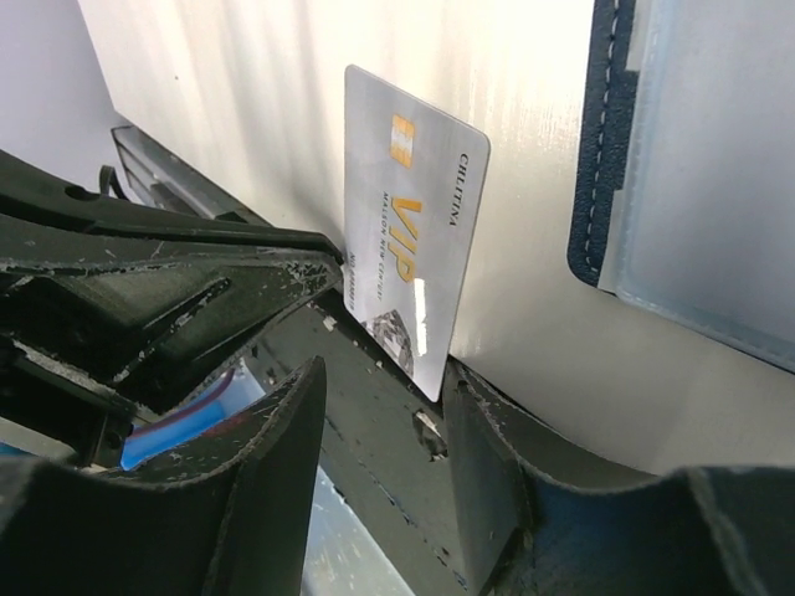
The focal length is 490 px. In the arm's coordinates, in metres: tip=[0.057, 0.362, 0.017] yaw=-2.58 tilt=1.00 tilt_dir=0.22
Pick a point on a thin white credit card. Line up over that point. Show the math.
Thin white credit card: pixel (415, 162)
Where the gripper would land: (411, 356)
Gap right in the image ≈ 0.001 m
Gap up in the image ≈ 0.062 m
Image right, in the arm's axes = (cos(yaw), sin(yaw)) = (cos(-2.58), sin(-2.58)) = (-0.846, -0.533)
Image up, in the arm's axes = (-sin(yaw), cos(yaw)) = (0.533, -0.846)
Move = gap right × image right + gap up × image up = 0.001 × (-0.846, -0.533) + 0.062 × (0.533, -0.846) = (0.032, -0.053) m
Goal = tip + move = (0.057, 0.362) + (0.032, -0.053) = (0.089, 0.309) m
Distance to move = √(0.032² + (-0.053)²) = 0.062 m
Lined up before moving (within 0.02 m)? 0.062 ≥ 0.02, so no
